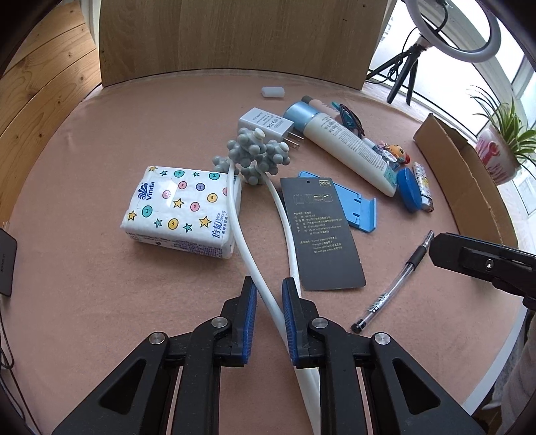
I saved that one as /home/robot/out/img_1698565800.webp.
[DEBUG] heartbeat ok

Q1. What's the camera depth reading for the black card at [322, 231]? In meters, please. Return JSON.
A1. {"answer_m": 0.153}

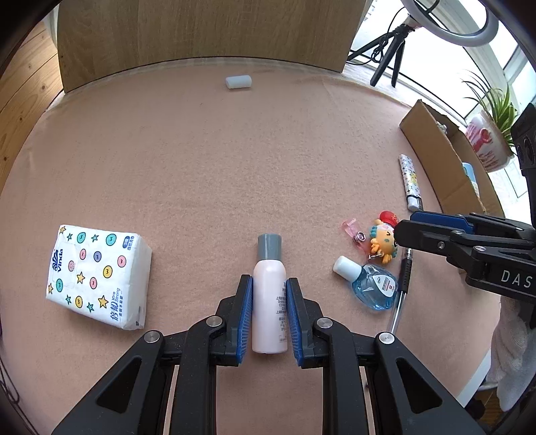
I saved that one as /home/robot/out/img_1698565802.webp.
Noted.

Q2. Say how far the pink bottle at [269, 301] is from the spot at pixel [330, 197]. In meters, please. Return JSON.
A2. {"answer_m": 0.104}

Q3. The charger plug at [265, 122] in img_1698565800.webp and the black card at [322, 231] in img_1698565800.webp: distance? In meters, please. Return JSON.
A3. {"answer_m": 0.114}

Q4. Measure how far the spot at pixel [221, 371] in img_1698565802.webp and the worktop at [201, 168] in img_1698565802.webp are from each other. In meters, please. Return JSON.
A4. {"answer_m": 0.147}

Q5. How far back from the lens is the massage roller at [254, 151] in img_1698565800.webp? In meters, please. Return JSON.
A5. {"answer_m": 0.126}

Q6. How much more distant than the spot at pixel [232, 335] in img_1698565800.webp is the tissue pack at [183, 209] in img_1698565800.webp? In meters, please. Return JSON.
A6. {"answer_m": 0.045}

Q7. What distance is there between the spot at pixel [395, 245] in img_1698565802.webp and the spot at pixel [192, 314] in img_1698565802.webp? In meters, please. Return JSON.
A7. {"answer_m": 0.157}

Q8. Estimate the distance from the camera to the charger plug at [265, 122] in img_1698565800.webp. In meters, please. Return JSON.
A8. {"answer_m": 0.177}

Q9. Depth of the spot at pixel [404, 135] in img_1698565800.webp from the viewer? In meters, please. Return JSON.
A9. {"answer_m": 0.279}

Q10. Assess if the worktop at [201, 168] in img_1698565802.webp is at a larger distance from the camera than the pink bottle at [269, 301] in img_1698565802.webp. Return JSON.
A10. {"answer": true}

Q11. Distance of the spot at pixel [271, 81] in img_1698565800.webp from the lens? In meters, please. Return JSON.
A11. {"answer_m": 0.275}

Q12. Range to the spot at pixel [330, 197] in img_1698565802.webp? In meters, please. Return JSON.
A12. {"answer_m": 0.167}

